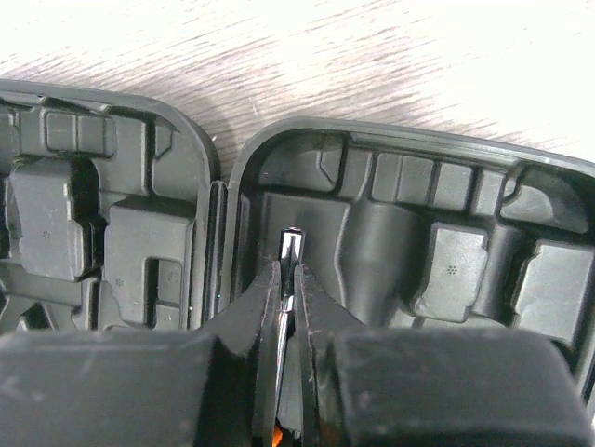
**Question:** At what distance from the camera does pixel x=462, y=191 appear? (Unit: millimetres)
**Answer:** I'd estimate 138 mm.

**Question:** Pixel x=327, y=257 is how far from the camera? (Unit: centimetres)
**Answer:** Estimated at 14.9 cm.

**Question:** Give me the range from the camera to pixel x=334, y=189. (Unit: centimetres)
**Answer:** About 14.5 cm from the camera.

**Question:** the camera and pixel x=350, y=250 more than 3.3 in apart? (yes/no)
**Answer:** Yes

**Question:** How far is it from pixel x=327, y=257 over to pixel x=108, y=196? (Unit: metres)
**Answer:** Close to 0.105 m.

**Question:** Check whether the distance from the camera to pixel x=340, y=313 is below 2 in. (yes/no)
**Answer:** No

